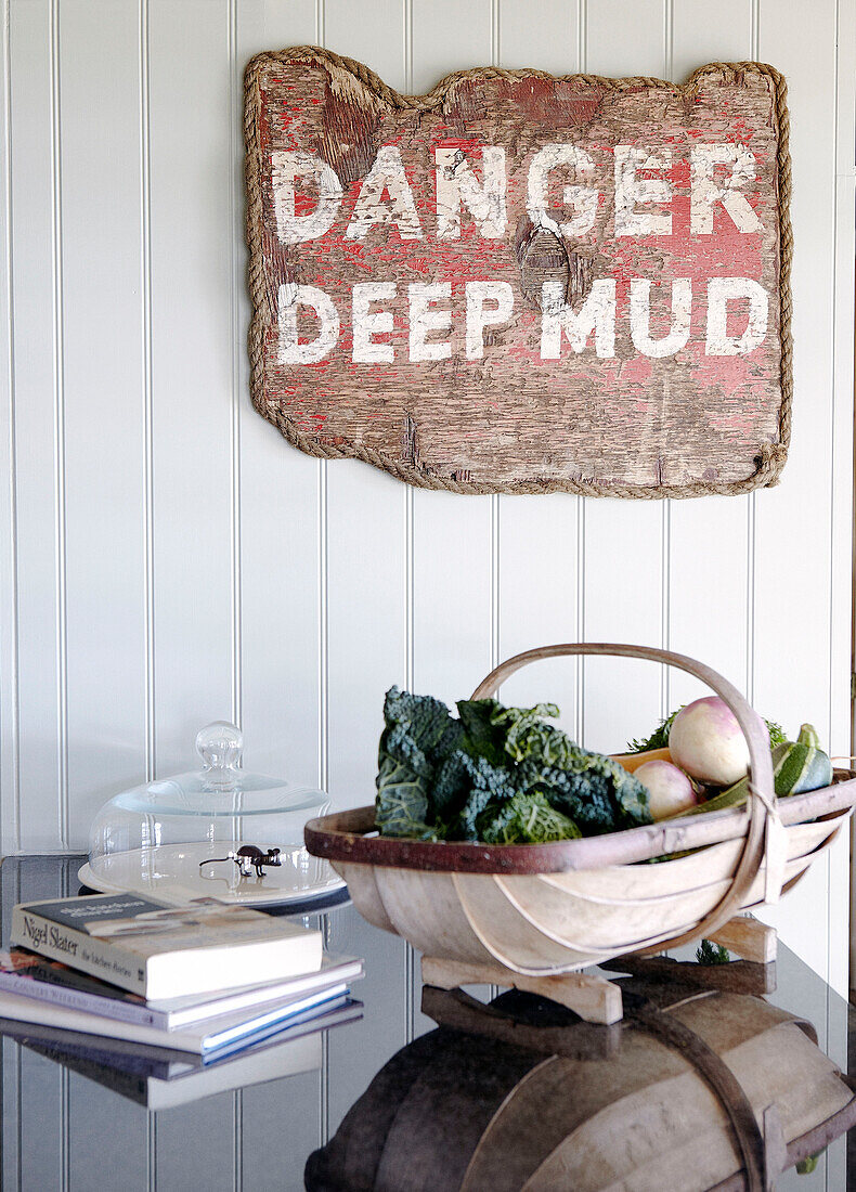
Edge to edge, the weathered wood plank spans sixty-six centimetres.
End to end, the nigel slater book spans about twenty-five centimetres.
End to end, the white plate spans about twenty-seven centimetres.
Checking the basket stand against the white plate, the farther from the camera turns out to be the white plate.
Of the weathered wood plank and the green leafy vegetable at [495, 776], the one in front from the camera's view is the green leafy vegetable.
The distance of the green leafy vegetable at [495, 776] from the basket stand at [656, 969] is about twenty-nine centimetres.
